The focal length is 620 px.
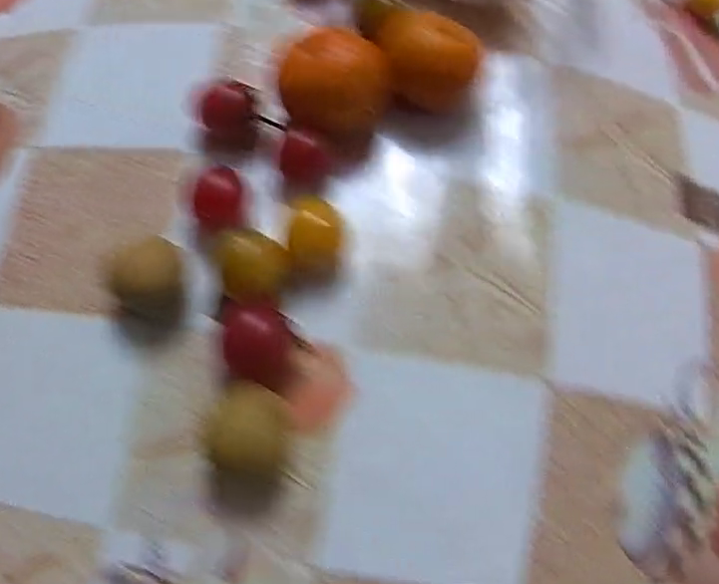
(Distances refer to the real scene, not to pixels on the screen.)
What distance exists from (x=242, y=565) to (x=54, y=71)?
0.209 meters

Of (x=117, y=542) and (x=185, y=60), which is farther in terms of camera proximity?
(x=185, y=60)

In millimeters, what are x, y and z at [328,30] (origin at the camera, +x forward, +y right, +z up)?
(195, -6, 89)

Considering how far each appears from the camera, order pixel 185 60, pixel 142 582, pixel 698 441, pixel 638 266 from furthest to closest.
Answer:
1. pixel 185 60
2. pixel 638 266
3. pixel 698 441
4. pixel 142 582

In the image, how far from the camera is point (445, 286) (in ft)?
0.641

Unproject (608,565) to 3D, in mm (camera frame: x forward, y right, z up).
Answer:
(167, 81, -78)

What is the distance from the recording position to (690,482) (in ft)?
0.581

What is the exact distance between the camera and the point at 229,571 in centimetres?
16.1

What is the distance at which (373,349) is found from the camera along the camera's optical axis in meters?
0.187

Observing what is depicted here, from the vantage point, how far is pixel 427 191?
8.17 inches

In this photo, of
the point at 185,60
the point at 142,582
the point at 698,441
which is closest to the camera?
the point at 142,582

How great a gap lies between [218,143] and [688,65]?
21.3 cm

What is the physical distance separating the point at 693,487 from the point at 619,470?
0.031 meters

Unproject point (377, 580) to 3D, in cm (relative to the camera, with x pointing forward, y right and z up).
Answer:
(16.2, 0.7, -8.1)

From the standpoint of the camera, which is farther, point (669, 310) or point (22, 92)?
point (22, 92)

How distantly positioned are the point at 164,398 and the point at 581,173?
6.53 inches

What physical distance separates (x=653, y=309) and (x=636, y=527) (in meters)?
0.073

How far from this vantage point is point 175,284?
0.574ft

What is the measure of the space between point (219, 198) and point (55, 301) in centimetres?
6.6

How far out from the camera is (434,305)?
0.193 meters

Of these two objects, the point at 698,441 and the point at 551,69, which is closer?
the point at 698,441

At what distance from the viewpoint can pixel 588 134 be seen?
22.2cm

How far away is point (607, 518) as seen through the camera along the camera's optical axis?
0.172m
